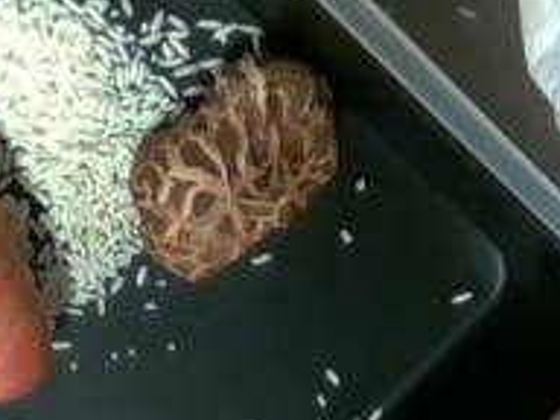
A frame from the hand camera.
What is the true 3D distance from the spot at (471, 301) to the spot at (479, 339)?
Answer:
It comes to 1.2 cm.
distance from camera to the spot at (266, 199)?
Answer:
Somewhere near 24.2 cm.
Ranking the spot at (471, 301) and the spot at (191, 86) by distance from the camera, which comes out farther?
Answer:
The spot at (471, 301).
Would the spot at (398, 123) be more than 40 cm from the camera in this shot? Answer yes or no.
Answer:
No.
